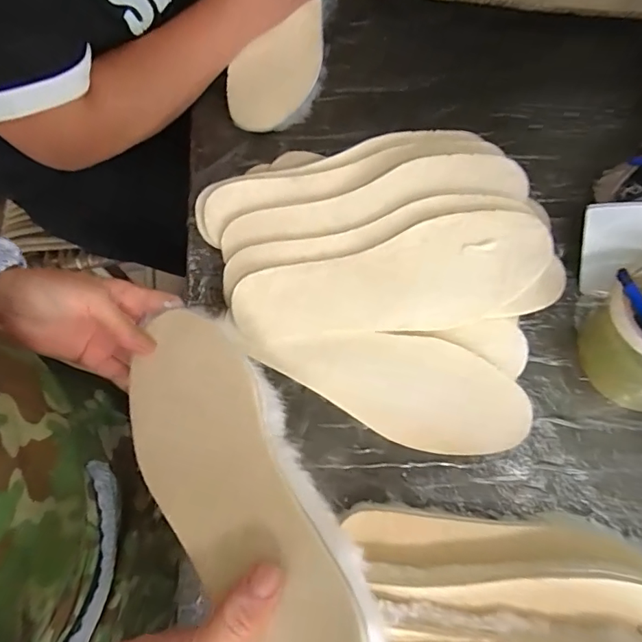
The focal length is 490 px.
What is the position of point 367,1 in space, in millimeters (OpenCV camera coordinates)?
(56, -378, 580)

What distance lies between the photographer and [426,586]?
344 millimetres

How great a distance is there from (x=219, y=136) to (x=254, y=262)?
0.175 meters

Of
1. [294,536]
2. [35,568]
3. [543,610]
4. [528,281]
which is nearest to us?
[294,536]

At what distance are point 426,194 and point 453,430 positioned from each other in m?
0.210

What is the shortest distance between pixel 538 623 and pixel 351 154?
39.9cm

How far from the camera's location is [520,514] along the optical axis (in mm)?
404

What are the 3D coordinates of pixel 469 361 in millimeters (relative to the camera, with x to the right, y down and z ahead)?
(131, 35, 432)

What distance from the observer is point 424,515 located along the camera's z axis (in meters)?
0.388

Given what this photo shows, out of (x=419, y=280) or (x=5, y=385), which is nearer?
(x=5, y=385)

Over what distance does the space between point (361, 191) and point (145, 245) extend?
356mm

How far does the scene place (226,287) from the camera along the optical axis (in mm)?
450

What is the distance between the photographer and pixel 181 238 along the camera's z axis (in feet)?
2.195

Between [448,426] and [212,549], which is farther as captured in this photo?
[448,426]

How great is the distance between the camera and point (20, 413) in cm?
26.2

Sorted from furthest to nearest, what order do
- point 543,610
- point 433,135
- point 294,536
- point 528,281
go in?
point 433,135
point 528,281
point 543,610
point 294,536

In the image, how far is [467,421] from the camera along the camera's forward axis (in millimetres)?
424

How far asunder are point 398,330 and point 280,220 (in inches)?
5.78

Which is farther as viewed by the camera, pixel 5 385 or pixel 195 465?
pixel 195 465

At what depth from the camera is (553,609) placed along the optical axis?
0.335 metres

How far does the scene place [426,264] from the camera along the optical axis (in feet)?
1.409

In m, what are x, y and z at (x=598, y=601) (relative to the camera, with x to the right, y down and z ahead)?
(0.187, 0.189, 0.331)

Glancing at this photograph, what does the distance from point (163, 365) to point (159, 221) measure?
14.33 inches
